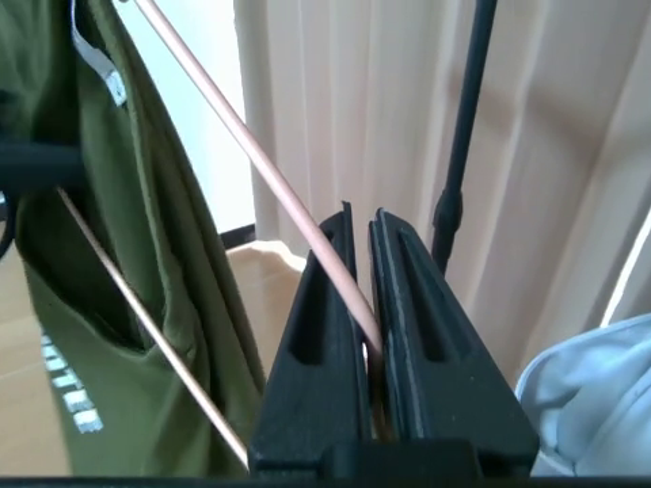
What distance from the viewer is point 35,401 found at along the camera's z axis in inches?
50.97

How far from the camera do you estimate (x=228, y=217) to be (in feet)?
5.90

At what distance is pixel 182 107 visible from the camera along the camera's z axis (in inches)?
60.26

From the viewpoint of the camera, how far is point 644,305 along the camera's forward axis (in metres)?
0.63
